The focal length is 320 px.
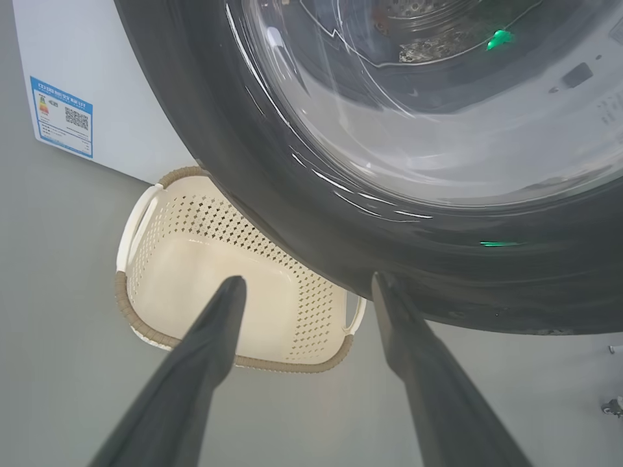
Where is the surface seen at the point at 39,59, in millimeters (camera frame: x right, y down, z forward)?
(-272, -174, 305)

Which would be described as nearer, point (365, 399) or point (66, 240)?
point (66, 240)

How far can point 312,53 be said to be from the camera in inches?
11.58

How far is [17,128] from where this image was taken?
418 mm

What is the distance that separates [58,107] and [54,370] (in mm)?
292

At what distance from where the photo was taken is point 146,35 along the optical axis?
230 millimetres

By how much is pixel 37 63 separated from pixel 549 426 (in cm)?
113.2

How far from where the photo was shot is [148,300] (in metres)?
0.42

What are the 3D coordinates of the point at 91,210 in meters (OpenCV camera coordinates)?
(-0.297, -0.031, 0.428)

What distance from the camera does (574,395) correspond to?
0.83 meters

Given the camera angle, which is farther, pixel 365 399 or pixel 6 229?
pixel 365 399

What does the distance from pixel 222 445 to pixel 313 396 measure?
5.56 inches

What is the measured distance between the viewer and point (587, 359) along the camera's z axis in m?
0.96

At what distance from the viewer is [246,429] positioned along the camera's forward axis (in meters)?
0.41

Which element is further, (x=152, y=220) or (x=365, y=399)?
(x=365, y=399)

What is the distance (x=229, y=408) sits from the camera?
40.7cm

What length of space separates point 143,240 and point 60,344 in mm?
146

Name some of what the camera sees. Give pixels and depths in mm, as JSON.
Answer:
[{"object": "blue label", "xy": [61, 117], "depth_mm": 367}, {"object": "basket", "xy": [196, 259], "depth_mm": 484}]
